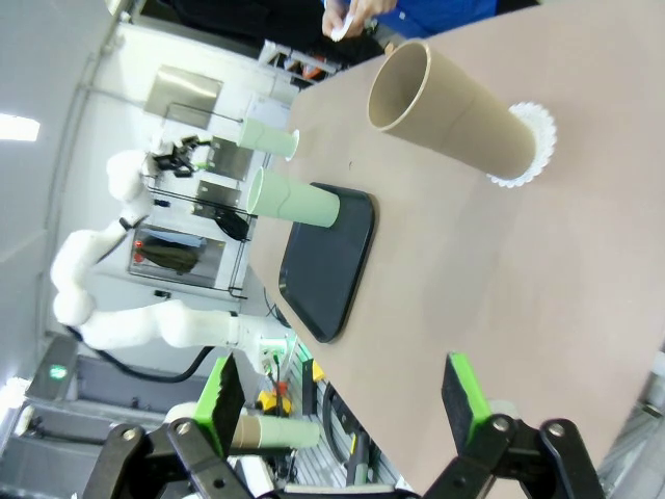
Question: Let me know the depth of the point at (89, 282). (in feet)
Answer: about 12.3 ft

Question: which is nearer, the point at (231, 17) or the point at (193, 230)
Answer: the point at (231, 17)

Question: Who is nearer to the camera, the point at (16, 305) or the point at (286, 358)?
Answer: the point at (286, 358)

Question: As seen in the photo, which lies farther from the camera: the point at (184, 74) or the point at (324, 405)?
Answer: the point at (184, 74)

